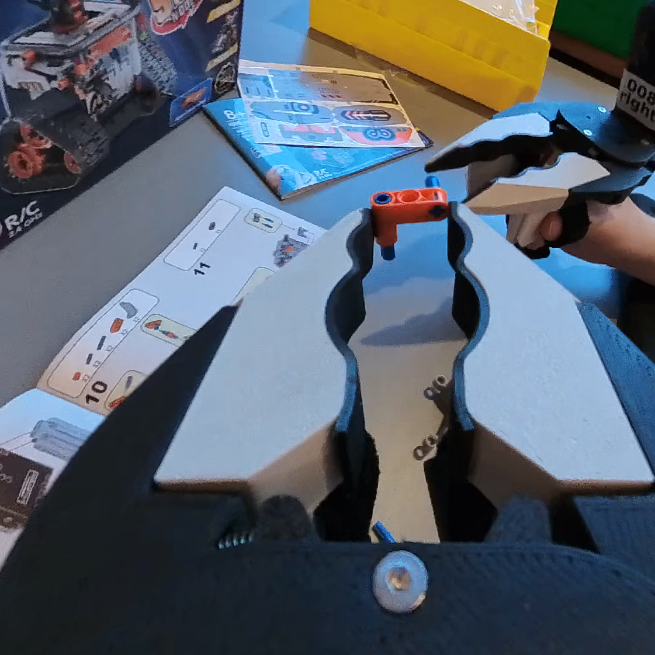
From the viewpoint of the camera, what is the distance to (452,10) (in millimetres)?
435

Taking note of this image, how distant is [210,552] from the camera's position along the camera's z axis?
0.200 feet

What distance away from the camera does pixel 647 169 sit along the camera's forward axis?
257mm

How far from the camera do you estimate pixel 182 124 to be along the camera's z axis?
40.9 centimetres

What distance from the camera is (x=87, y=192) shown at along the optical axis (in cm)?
35.7

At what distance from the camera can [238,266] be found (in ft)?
1.125

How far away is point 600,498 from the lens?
61mm

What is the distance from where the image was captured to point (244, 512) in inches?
2.80

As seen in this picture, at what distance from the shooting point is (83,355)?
29.0cm
